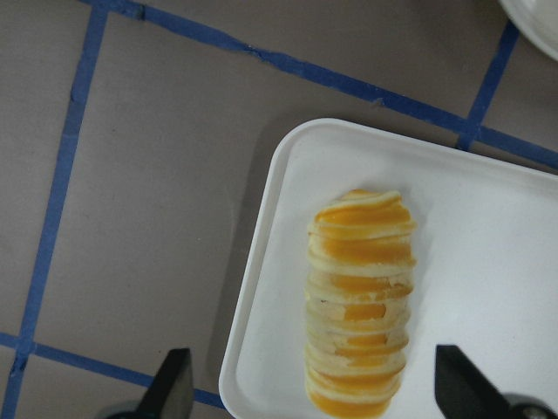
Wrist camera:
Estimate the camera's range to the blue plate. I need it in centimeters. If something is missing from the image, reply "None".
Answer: None
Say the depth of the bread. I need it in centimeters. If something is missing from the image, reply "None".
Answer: 22.9 centimetres.
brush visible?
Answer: No.
